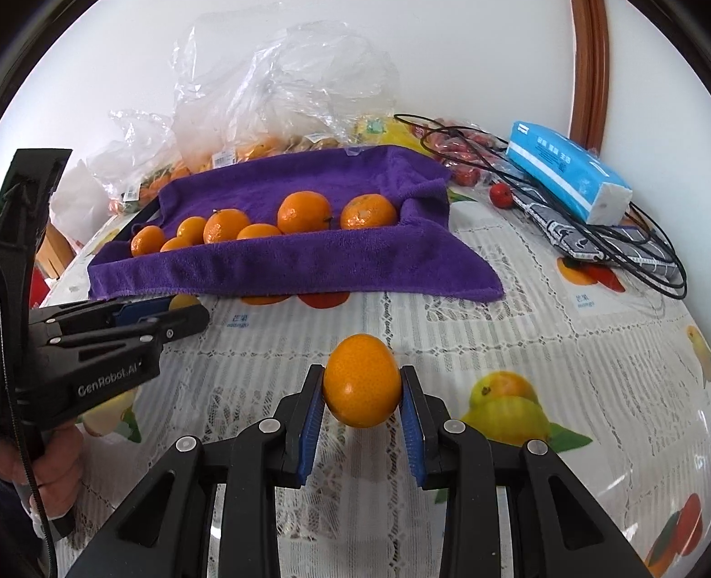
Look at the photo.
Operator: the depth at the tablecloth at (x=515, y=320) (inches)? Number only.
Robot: 6.0
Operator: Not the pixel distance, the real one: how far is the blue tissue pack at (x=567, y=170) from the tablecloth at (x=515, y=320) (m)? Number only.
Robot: 0.200
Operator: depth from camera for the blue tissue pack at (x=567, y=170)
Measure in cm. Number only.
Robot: 21.2
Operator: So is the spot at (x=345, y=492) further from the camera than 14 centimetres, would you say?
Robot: No.
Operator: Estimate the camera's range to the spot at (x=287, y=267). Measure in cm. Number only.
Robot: 17.7
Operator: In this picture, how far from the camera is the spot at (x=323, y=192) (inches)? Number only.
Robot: 11.6
